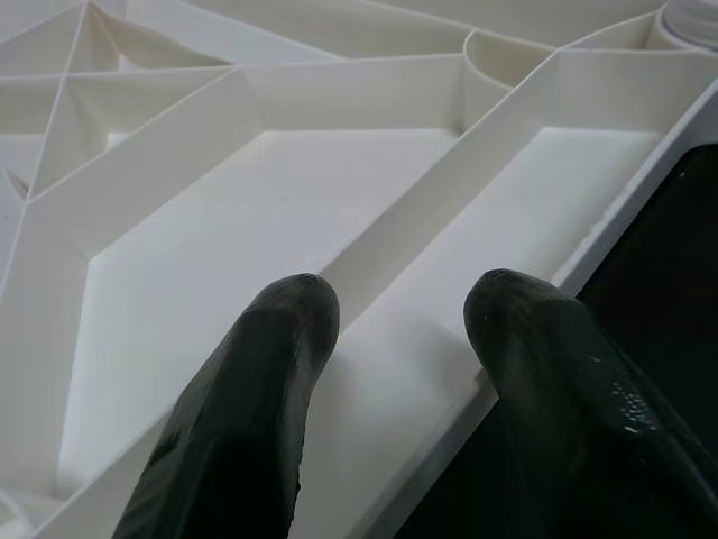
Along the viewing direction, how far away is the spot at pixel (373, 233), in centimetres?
13.6cm
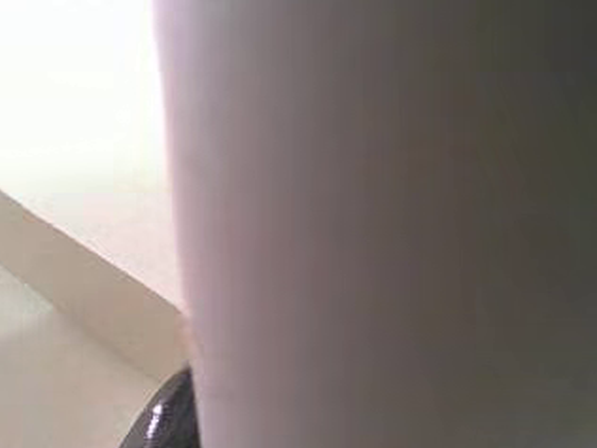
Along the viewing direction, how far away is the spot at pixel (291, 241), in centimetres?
4.9cm
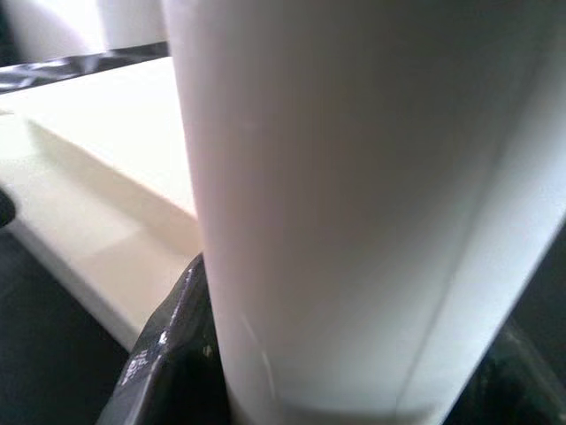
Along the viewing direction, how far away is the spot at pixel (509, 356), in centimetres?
5.8cm
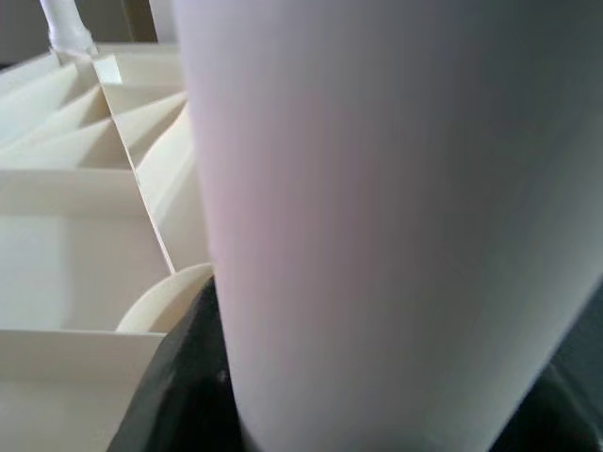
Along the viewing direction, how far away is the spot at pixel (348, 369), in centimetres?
5.8cm
